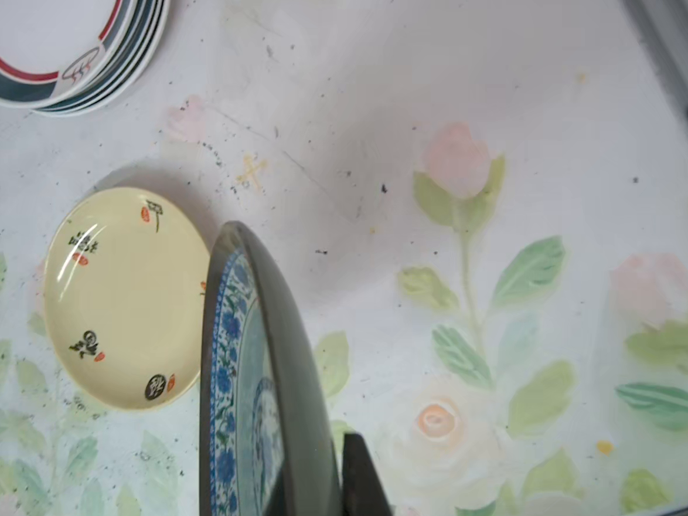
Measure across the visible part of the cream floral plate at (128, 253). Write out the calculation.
Actual size: about 15.0 cm
Edges: (115, 407), (132, 188)
Apparent size = sqrt((132 - 115)^2 + (407 - 188)^2) = 220 px
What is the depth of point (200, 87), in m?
0.295
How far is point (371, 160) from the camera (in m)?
0.268
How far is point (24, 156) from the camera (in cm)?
33.2
